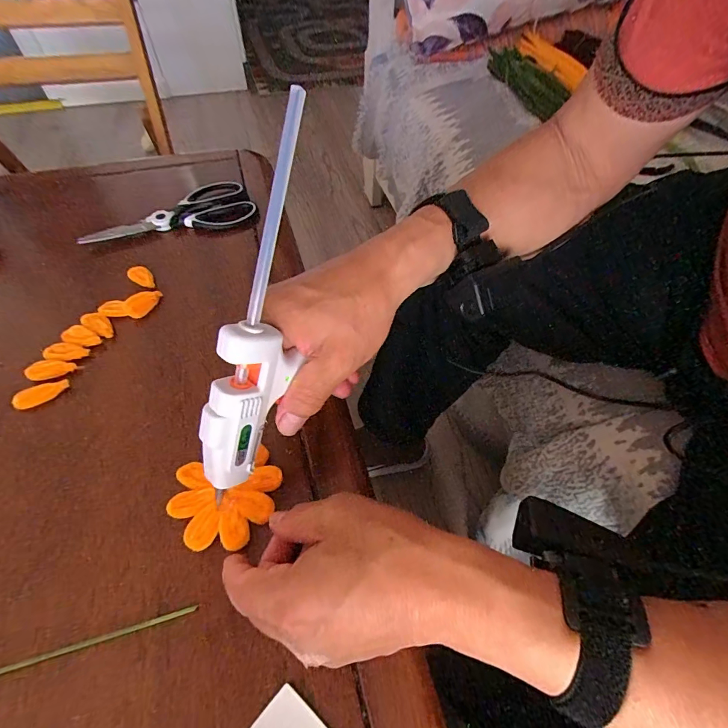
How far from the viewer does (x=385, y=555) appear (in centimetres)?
20.1

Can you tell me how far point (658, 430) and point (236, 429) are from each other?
1.358 ft

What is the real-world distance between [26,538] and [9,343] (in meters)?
0.284

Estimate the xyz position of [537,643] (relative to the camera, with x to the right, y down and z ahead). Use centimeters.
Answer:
(8.0, 12.8, 17.9)

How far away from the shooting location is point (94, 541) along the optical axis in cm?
28.0

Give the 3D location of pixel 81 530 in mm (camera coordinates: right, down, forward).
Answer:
(-206, 122, 284)

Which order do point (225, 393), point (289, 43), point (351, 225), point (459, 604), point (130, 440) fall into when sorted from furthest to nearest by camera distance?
1. point (289, 43)
2. point (351, 225)
3. point (130, 440)
4. point (225, 393)
5. point (459, 604)

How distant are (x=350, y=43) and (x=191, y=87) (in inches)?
24.80

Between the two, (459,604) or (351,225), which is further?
(351,225)

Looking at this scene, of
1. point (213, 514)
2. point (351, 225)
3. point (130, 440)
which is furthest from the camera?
point (351, 225)

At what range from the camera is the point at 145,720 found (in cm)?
22.6

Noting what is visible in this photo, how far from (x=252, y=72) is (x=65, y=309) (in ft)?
4.245

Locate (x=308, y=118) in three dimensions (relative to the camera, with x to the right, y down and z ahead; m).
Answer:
(-0.206, -0.918, 1.452)

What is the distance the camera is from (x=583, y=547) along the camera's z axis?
0.233 metres

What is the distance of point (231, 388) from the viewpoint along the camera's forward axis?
235mm

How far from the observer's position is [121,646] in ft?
0.793

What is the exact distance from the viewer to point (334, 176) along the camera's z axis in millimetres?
1405

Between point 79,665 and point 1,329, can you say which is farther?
point 1,329

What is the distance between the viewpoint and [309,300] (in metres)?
0.246

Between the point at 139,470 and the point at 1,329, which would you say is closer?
the point at 139,470

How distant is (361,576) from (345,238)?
1.095 metres

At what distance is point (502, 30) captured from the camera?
73.9cm
